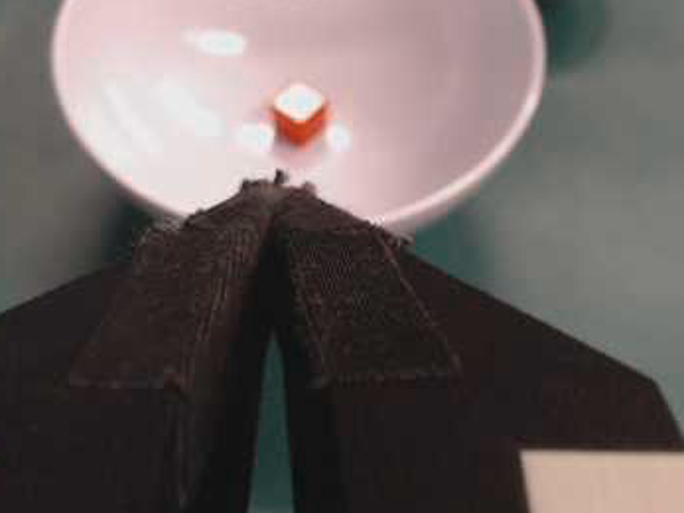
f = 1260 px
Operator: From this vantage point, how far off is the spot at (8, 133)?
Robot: It's 0.391 meters away.
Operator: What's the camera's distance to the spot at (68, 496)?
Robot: Approximately 0.073 meters.
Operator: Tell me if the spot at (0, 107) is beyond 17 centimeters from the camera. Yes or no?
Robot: Yes.
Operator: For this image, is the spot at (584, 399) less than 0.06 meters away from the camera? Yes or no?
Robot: No.
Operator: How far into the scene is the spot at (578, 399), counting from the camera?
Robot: That's 0.084 meters.
